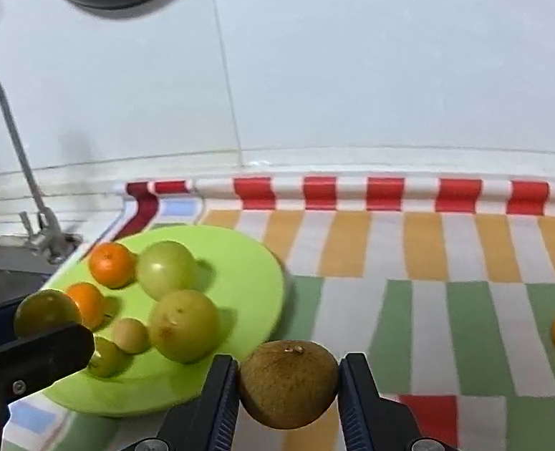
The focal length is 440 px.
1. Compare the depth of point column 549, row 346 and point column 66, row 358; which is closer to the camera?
point column 66, row 358
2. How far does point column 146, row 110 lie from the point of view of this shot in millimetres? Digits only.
472
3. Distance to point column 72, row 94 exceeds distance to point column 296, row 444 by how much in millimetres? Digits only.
247
